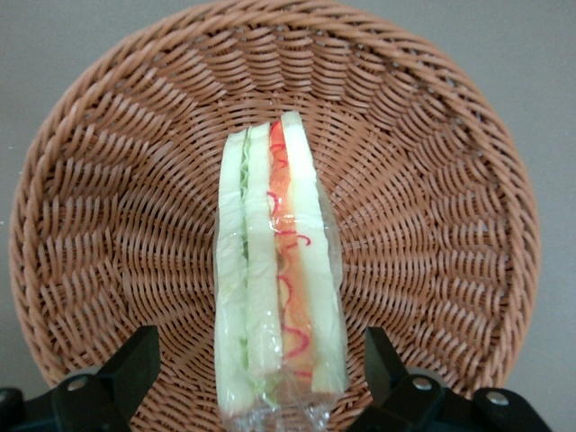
> How far ahead of the fingertips is the basket @ column 432, row 226, measured along the gripper's pointing direction?
[a] 7.5 centimeters [b] 3.5 centimeters
a
> What distance is the sandwich @ column 277, row 271 from the robot's fingertips?
[a] 7.4 centimeters [b] 4.5 centimeters
b
> How far left or right of the fingertips is the basket @ column 432, row 226?
[a] 10.7 centimeters to the right [b] 10.7 centimeters to the left
a
> Do the fingers need to come up or go down in the wrist cam's view to aim at the basket @ column 432, row 226?
[a] down [b] up
b
